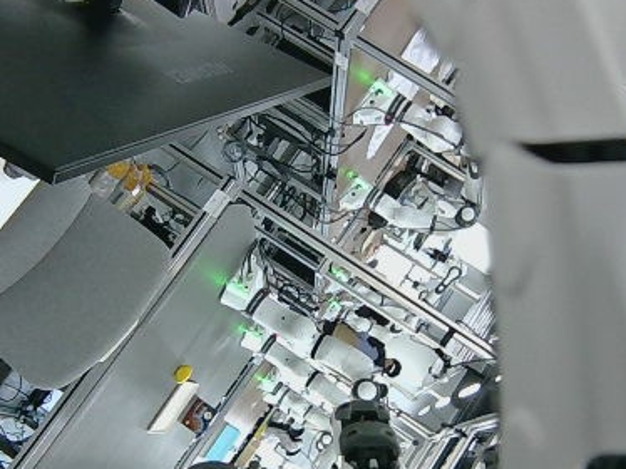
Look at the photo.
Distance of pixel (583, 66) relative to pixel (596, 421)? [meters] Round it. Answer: Going straight from pixel (596, 421) to pixel (583, 66) covers 0.09 meters.
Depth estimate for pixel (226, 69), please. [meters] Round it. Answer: From the lens, pixel (226, 69) is about 0.75 meters away.
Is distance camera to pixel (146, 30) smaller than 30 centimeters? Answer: No.
